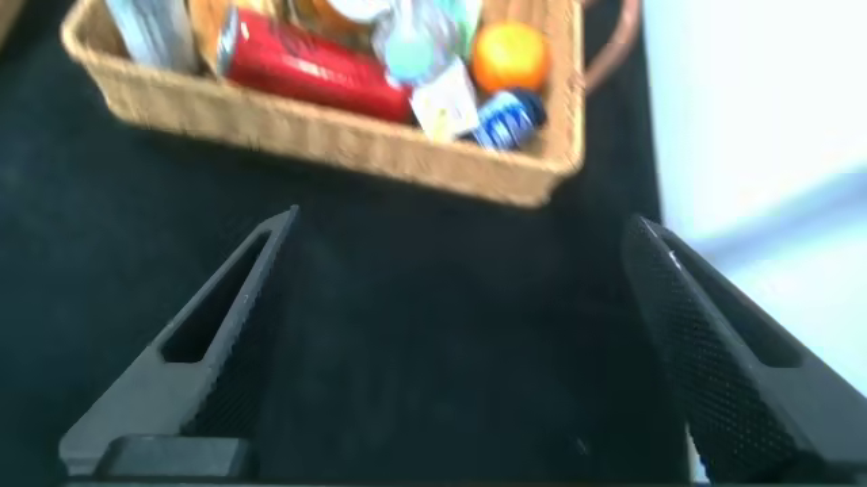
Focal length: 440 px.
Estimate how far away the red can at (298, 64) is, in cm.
31.5
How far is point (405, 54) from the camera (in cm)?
32.1
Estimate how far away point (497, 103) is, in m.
0.39
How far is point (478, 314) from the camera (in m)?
0.36
